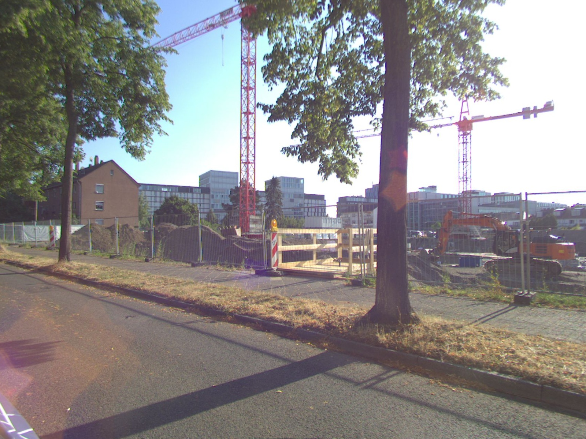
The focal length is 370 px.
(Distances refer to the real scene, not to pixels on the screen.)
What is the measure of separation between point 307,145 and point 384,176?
11.7 feet

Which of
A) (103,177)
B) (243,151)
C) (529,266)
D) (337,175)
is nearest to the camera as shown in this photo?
(529,266)

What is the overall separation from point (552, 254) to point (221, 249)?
79.3 feet

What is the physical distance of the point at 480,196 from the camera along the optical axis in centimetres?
728

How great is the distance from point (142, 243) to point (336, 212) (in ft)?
118

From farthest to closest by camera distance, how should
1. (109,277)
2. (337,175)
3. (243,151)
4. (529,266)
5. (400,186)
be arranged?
1. (243,151)
2. (109,277)
3. (337,175)
4. (529,266)
5. (400,186)

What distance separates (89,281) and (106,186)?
55333mm

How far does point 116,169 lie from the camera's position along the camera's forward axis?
200ft

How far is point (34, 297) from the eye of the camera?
28.2 ft

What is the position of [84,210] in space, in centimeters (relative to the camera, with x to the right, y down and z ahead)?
(-3287, -140, 5680)

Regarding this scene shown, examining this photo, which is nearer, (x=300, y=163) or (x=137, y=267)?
(x=300, y=163)

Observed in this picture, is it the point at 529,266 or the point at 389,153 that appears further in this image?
the point at 529,266

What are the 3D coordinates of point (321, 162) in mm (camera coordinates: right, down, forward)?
(632, -1240, 8206)

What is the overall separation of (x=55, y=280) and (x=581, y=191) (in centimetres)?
1406

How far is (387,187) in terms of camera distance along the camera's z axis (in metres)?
5.06

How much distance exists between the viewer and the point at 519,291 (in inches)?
282

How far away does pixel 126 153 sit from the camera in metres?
16.6

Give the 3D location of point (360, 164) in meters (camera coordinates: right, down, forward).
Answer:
(1.45, -1.15, 7.82)

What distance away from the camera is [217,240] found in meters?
30.1

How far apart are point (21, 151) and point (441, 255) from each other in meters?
34.0

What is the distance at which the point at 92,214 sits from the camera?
5769 centimetres

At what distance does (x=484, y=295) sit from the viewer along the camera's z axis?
24.7m

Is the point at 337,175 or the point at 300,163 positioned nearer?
the point at 300,163
